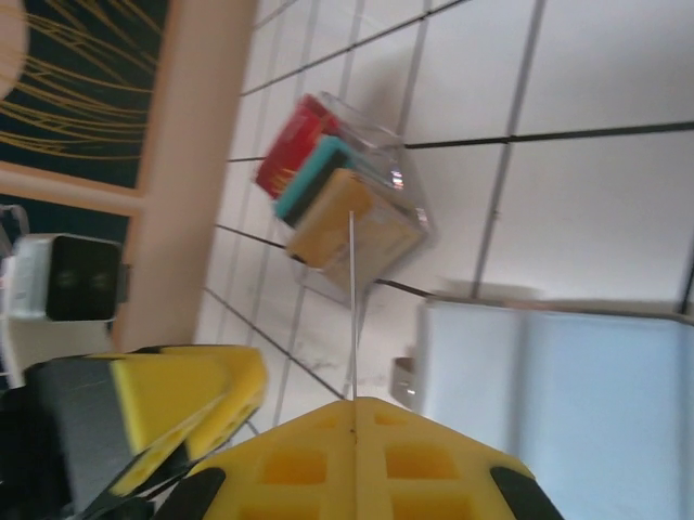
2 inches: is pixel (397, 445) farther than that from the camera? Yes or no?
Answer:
Yes.
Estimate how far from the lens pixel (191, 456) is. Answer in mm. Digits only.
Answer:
193
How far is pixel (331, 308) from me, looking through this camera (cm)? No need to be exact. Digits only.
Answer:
37
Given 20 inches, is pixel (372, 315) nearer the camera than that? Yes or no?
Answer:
Yes.
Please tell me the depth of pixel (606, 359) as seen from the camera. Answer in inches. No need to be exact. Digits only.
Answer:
7
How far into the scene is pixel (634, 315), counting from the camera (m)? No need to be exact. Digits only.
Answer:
0.18
